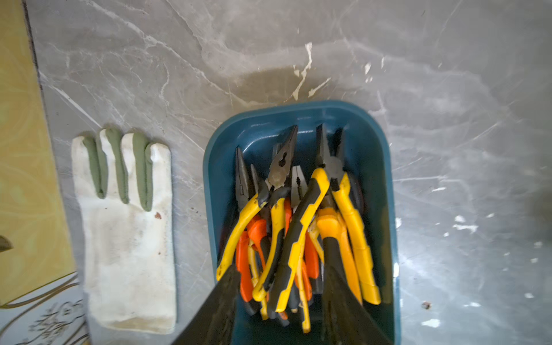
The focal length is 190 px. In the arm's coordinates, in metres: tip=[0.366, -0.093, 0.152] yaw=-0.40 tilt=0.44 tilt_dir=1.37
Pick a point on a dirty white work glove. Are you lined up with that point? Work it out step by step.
Dirty white work glove: at (121, 169)
Spot straight below the gripper: (286, 220)
Error right in the image ~ -0.215 m
Error up in the image ~ 0.041 m
Image right, in the arm's axes = (cos(yaw), sin(yaw)) = (cos(-0.40), sin(-0.40)) = (0.921, -0.389)
Image up, in the arm's axes = (-sin(yaw), cos(yaw)) = (0.389, 0.921)
Move = error right * image right + error up * image up = -0.215 * (0.921, -0.389) + 0.041 * (0.389, 0.921) = (-0.182, 0.121) m
Goal = tip + move = (0.366, -0.093) + (-0.182, 0.121) = (0.184, 0.028) m
Length of the move = sqrt((-0.182)**2 + 0.121**2) = 0.219 m
Lined up (within 0.02 m)? 0.219 >= 0.02, so no
